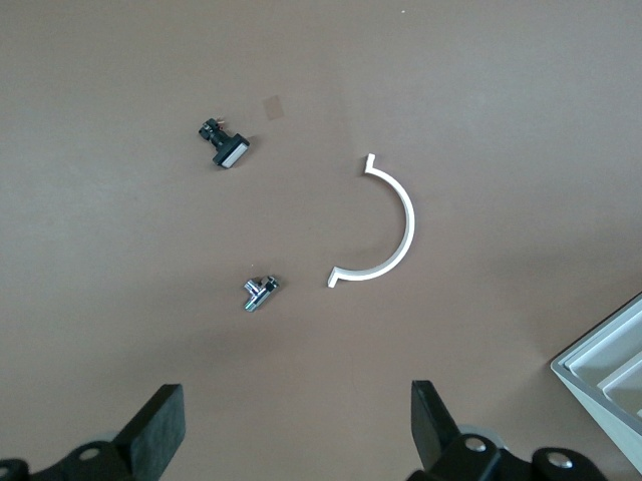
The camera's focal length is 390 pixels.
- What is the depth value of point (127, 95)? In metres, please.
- 0.535 m
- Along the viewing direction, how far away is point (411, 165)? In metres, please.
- 0.550 m
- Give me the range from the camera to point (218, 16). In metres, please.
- 0.518 m
